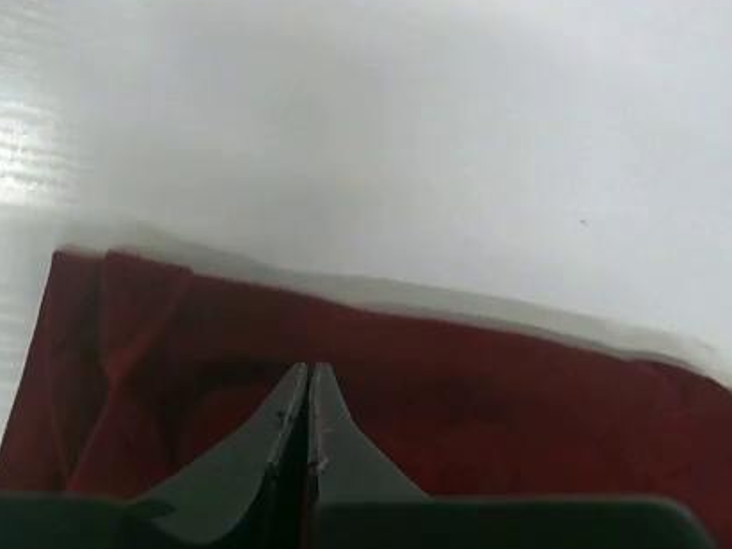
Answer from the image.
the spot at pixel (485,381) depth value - 0.215 m
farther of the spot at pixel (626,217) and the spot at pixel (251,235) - the spot at pixel (626,217)
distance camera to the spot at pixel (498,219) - 0.211 m
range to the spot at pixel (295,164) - 0.186 m
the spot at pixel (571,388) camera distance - 0.227 m
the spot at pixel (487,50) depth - 0.199 m
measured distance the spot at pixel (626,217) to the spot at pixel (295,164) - 0.110 m
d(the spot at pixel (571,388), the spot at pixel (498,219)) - 0.061 m
